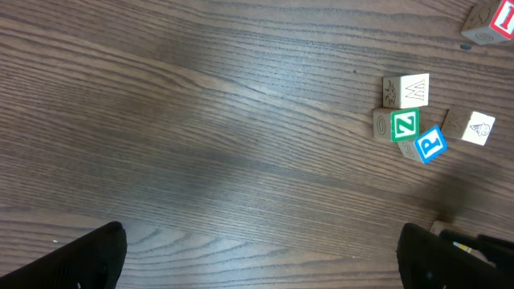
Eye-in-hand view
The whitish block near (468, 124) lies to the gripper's right.
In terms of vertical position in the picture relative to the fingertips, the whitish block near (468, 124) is further up.
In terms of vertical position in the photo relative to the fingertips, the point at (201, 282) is further down.
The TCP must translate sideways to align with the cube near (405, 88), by 13.9cm to the right.
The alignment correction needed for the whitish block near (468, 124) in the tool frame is 21.4cm to the right and 2.4cm down.
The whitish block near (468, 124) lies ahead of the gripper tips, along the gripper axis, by 17.4cm.
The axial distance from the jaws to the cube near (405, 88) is 17.1cm.
